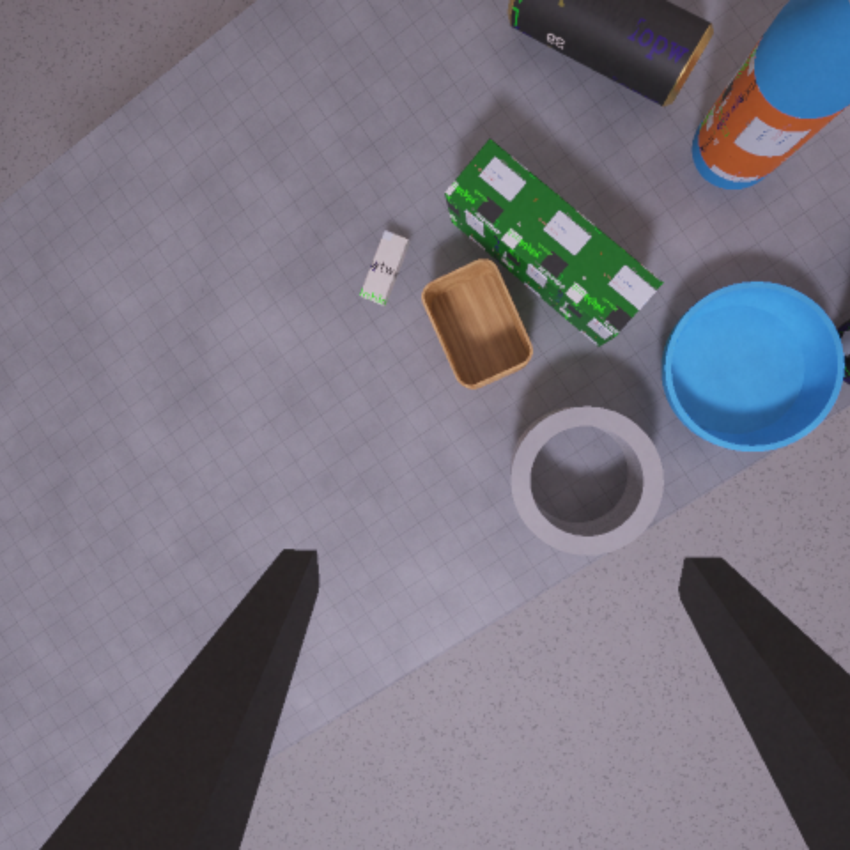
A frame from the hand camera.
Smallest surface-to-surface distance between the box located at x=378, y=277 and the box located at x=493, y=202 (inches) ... 1.4
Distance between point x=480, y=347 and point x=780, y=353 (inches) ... 8.6
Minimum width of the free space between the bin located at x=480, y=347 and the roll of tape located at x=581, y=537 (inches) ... 1.5
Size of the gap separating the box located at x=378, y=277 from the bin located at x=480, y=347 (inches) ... 1.2
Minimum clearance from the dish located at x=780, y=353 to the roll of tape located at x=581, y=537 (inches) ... 1.1
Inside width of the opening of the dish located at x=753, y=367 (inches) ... 4.3
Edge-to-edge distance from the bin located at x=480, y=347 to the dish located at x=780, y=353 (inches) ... 3.6
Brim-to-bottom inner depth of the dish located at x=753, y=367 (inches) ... 1.1
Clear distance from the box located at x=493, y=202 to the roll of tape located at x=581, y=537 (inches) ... 1.8
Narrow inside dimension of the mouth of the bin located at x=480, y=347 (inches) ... 2.1
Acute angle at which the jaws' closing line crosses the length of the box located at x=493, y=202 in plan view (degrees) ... 40
